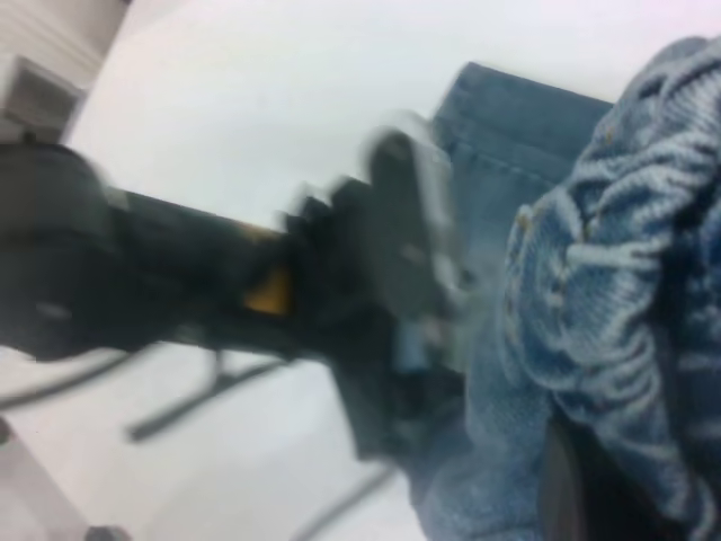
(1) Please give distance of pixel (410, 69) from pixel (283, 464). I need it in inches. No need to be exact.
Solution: about 13 inches
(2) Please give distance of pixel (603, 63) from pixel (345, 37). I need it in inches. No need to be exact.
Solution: about 10 inches
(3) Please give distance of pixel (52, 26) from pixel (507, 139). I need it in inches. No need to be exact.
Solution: about 30 inches
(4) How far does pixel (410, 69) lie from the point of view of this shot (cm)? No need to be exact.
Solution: about 55 centimeters
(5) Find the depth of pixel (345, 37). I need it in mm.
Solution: about 621 millimeters
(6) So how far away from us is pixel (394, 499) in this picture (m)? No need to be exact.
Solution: about 0.44 meters
